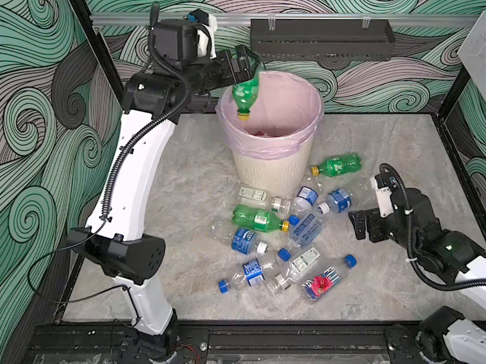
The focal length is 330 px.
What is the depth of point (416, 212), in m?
0.581
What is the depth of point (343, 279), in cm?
82.3
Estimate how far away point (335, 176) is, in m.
1.042
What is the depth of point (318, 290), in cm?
78.6
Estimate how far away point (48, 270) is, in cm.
82.4
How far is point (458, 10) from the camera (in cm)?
96.3
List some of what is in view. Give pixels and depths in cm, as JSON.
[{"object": "white ribbed waste bin", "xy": [281, 175], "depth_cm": 91.2}, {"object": "green bottle near bin", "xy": [349, 163], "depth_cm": 102.7}, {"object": "soda water blue bottle", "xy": [307, 229], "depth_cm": 88.1}]
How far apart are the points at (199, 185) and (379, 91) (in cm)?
72.5
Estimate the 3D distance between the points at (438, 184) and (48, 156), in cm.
111.9
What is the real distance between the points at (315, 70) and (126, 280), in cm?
85.7
